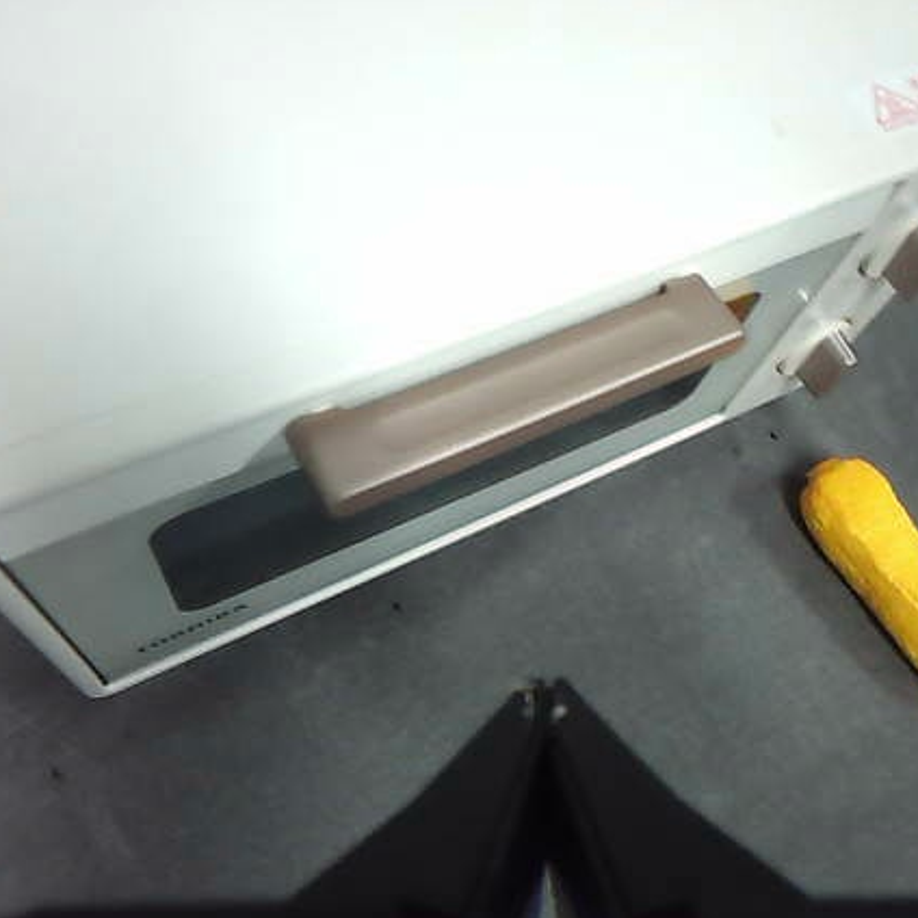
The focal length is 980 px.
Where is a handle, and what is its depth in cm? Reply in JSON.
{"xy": [371, 453], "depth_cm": 25.5}
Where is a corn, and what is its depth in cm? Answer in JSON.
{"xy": [858, 518], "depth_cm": 46.7}
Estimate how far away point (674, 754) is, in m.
0.44
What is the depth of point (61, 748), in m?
0.39
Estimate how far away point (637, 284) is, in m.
0.28
